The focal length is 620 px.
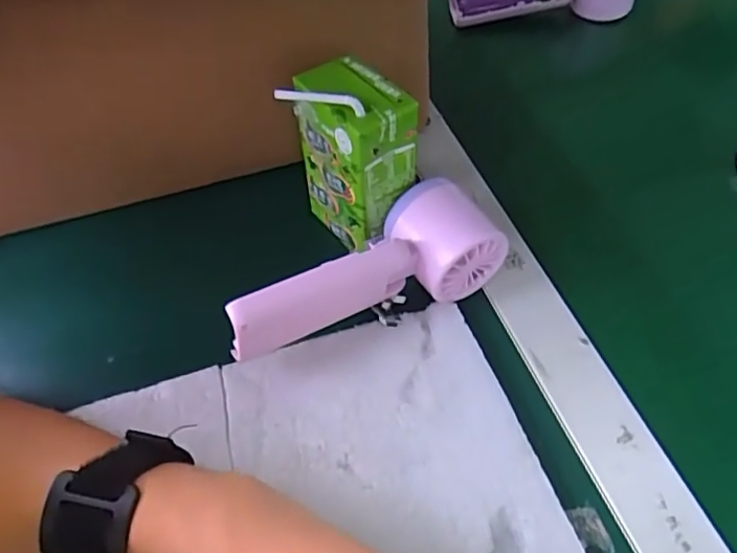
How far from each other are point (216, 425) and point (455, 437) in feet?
0.415

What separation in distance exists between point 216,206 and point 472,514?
0.271 meters

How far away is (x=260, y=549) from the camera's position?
22.3 cm

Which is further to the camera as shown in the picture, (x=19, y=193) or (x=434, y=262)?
(x=19, y=193)

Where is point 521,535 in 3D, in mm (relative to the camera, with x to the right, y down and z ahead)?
(71, 120, 285)

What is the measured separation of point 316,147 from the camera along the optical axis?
0.367 m

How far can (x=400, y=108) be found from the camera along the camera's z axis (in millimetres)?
323

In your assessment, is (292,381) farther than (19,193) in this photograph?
No

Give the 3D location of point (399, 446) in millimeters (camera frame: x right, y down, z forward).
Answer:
(15, 85, 309)

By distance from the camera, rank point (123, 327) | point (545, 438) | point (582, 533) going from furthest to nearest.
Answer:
point (123, 327), point (545, 438), point (582, 533)

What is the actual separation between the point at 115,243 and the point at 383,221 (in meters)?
0.191

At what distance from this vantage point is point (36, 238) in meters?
0.419

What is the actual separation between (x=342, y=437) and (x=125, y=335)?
155mm

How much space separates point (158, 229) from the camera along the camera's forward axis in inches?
16.96

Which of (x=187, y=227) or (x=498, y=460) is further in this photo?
(x=187, y=227)

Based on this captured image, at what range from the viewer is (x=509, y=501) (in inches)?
11.60

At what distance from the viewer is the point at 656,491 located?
304 millimetres

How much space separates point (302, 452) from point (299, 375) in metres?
0.044

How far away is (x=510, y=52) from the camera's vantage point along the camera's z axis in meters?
0.612

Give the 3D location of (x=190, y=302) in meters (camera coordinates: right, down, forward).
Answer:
(-0.113, 0.016, 0.390)

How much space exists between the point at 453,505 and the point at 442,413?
4.6 cm

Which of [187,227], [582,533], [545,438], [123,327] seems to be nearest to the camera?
[582,533]

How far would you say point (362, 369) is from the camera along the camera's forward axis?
338 millimetres
